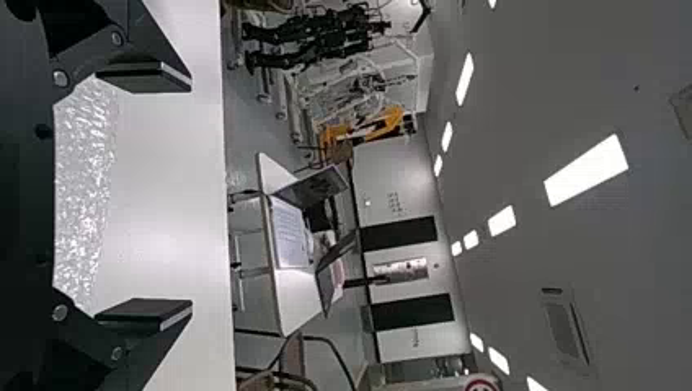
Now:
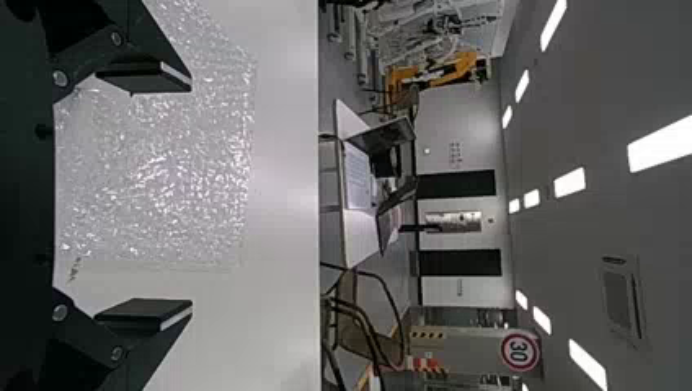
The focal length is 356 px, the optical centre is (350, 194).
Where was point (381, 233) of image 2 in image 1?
[322, 292]
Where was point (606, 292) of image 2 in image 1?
[551, 323]
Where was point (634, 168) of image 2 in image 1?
[553, 202]
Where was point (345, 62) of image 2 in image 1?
[276, 122]
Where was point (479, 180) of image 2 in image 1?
[420, 227]
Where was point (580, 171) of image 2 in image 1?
[509, 210]
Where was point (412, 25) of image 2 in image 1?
[339, 85]
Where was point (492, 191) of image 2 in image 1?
[433, 236]
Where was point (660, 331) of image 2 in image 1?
[604, 355]
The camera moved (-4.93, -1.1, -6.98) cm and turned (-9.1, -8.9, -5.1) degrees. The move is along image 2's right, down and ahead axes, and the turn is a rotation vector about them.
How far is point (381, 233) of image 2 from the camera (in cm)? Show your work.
In image 1: (322, 292)
Lens distortion: small
Corrected for the turn = (322, 292) rotated by (9.1, 8.9, 5.1) degrees = (372, 233)
Parallax in x = 372 - 381 = -9 px, too small to triangulate
Depth ~ 173.5 cm
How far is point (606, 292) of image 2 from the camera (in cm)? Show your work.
In image 1: (551, 323)
Lens distortion: small
Corrected for the turn = (551, 323) rotated by (9.1, 8.9, 5.1) degrees = (608, 292)
Parallax in x = 608 - 606 = 2 px, too small to triangulate
Depth ~ 360.3 cm
